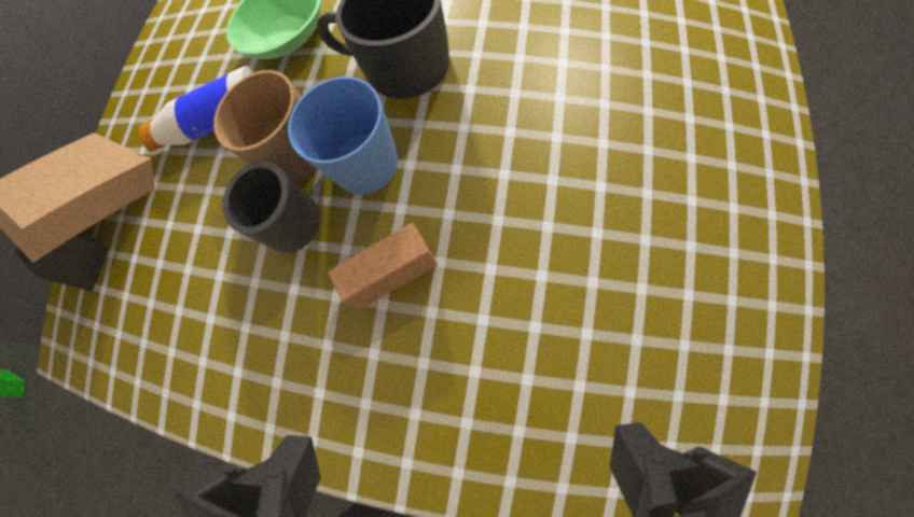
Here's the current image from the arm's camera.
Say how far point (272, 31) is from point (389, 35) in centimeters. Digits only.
13
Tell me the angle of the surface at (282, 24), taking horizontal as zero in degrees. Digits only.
1
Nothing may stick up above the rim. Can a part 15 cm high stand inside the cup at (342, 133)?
Nope.
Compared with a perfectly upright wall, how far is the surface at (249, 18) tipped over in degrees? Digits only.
29
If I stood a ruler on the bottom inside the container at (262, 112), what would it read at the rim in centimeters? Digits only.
6
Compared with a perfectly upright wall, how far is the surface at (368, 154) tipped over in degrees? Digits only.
4
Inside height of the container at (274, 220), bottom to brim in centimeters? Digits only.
5
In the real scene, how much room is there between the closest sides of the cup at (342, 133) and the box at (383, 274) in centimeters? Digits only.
5
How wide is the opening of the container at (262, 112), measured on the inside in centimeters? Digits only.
6
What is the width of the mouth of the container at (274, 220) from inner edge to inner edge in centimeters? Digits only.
4
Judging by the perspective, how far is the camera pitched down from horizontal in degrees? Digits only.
75
